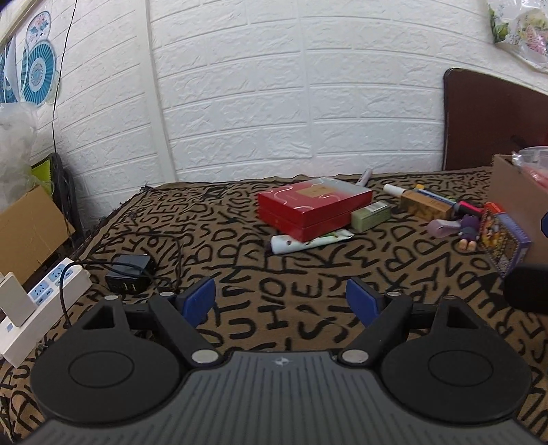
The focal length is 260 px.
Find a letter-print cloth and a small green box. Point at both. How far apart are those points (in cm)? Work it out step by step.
Letter-print cloth: pixel (240, 270), depth: about 28.5 cm
Small green box: pixel (370, 216), depth: about 30.2 cm
Difference across the image: about 16.8 cm
Depth difference = 30.2 - 28.5 = 1.7 cm
Straight-line distance = sqrt(difference across the image^2 + depth difference^2) = sqrt(16.8^2 + 1.7^2) = 16.9 cm
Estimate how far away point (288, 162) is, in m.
0.466
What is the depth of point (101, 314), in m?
0.074
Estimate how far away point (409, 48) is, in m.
0.361
